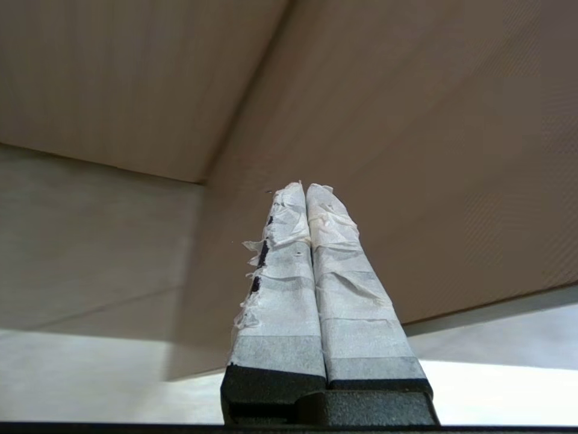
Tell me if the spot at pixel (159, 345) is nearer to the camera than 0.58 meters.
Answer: No.
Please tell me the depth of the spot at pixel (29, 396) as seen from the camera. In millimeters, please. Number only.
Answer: 611
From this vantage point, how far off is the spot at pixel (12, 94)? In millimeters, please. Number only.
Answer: 593
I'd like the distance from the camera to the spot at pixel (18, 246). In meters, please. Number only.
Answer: 0.69
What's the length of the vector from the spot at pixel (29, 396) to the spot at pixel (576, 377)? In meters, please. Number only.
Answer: 1.42
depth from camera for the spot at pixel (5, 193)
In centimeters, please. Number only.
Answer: 71
